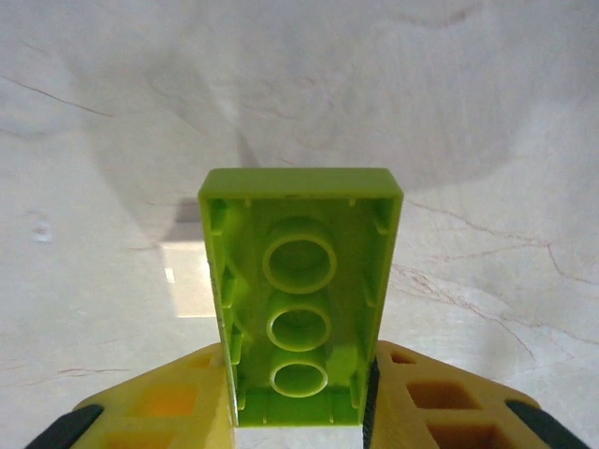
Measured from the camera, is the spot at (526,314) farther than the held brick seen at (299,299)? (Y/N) Y
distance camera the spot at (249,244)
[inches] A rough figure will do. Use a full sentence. The z-distance from the camera to the spot at (249,244) is 3 inches.
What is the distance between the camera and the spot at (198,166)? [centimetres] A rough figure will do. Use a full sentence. From the lens, the spot at (198,166) is about 13 centimetres away.
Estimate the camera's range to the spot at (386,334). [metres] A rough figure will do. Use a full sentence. The distance between the lens and the spot at (386,334) is 0.16 metres.
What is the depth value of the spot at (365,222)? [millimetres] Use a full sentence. The distance between the lens and the spot at (365,222) is 72 millimetres.
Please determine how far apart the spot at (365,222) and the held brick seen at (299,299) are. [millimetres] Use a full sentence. The direct distance between the spot at (365,222) and the held brick seen at (299,299) works out to 22 millimetres.
